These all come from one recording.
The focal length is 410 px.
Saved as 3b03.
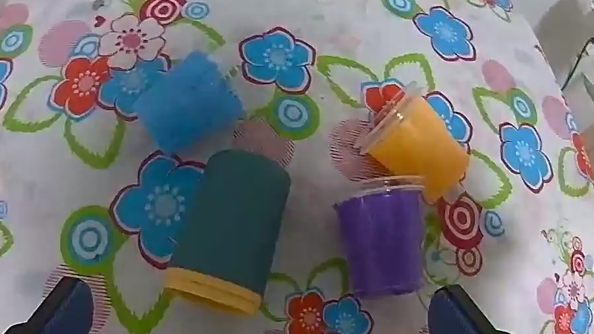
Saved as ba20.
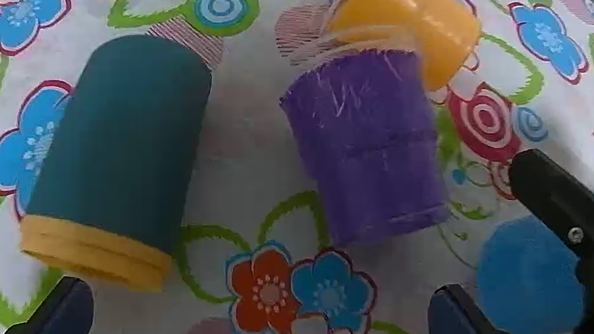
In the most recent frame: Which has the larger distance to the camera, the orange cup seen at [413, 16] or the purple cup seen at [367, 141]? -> The orange cup
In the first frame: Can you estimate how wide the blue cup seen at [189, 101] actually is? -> ~7.2 cm
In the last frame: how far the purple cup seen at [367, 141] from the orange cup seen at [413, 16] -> ~8.4 cm
